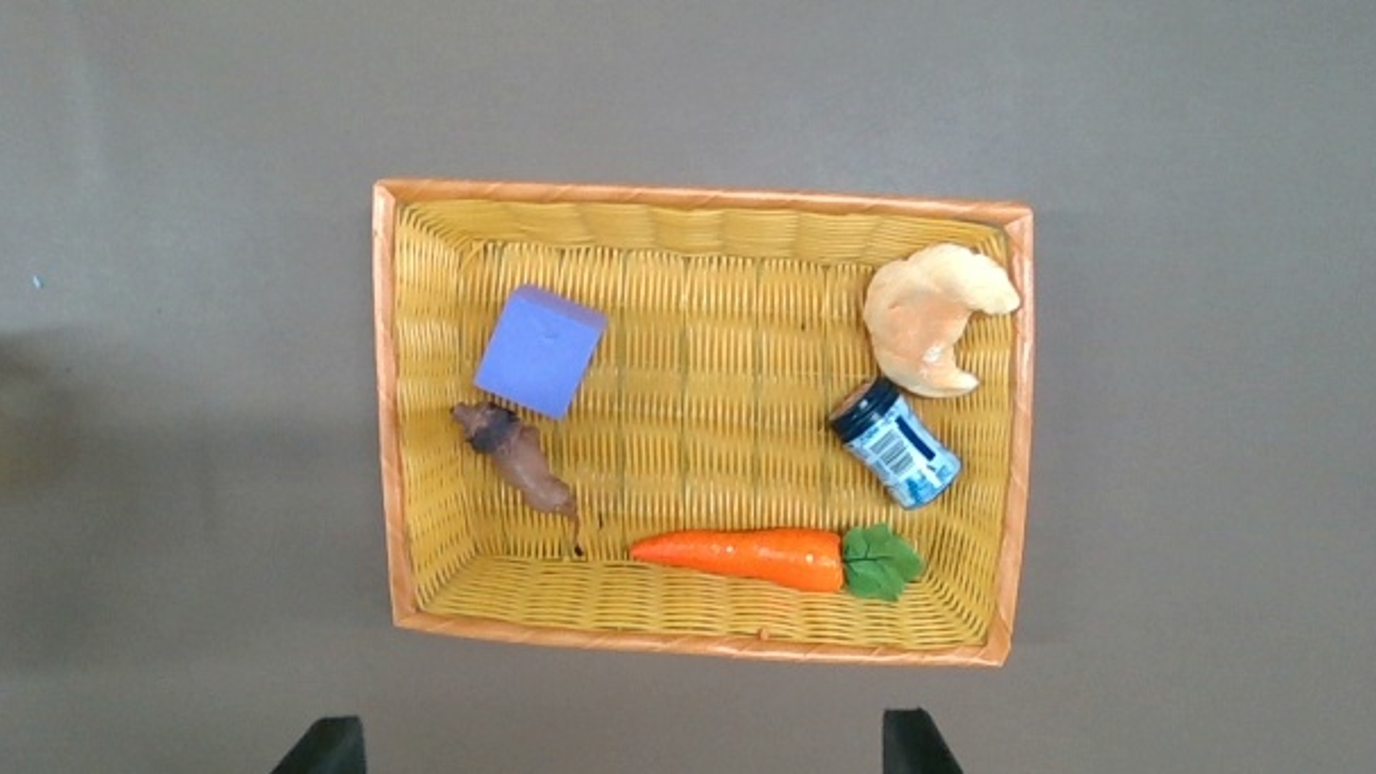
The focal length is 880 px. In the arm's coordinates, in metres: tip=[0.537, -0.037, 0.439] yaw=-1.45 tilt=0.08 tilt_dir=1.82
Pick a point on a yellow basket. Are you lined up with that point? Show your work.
Yellow basket: at (705, 198)
Where the gripper would land: (714, 414)
Gap right in the image ≈ -0.001 m
Gap up in the image ≈ 0.134 m
Image right, in the arm's axes = (cos(yaw), sin(yaw)) = (cos(-1.45), sin(-1.45)) = (0.121, -0.993)
Image up, in the arm's axes = (-sin(yaw), cos(yaw)) = (0.993, 0.121)
Move = gap right × image right + gap up × image up = -0.001 × (0.121, -0.993) + 0.134 × (0.993, 0.121) = (0.133, 0.017) m
Target = tip + move = (0.537, -0.037) + (0.133, 0.017) = (0.670, -0.020) m
Distance to move = √(0.133² + 0.017²) = 0.134 m
Lined up (within 0.02 m)? 0.134 ≥ 0.02, so no
